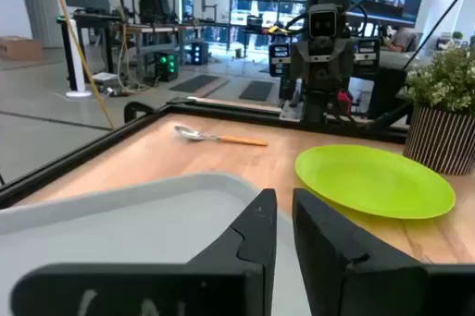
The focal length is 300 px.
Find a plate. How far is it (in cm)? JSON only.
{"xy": [365, 177], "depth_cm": 51.8}
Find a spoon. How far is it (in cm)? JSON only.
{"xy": [191, 134], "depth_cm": 61.6}
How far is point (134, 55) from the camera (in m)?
4.71
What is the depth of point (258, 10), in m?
5.08
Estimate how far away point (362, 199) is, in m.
0.45
